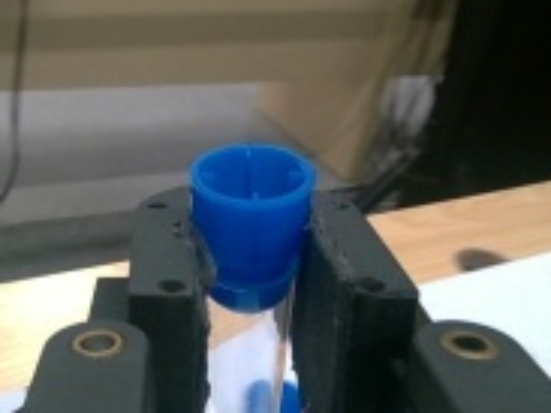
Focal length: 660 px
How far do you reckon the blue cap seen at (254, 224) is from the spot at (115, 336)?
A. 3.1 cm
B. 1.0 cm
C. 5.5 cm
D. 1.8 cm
A
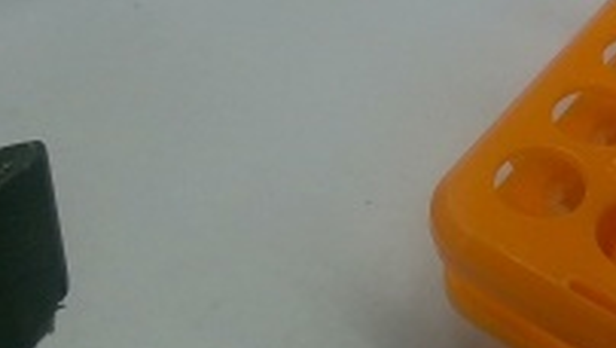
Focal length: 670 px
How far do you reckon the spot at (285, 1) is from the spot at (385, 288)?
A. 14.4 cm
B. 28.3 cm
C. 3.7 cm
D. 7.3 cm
A
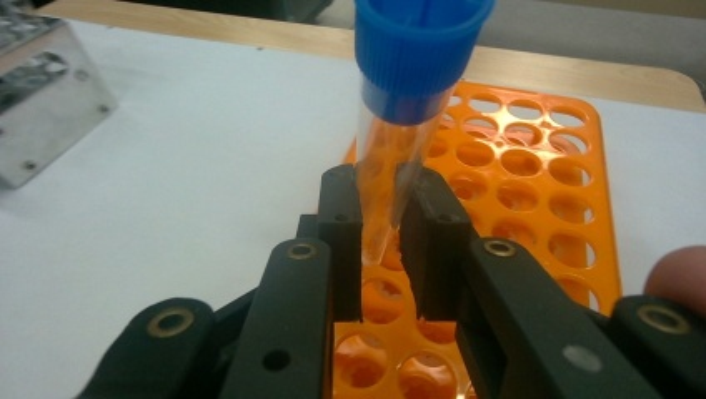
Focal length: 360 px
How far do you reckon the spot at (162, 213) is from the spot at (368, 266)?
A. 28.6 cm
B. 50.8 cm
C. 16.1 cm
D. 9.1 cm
C
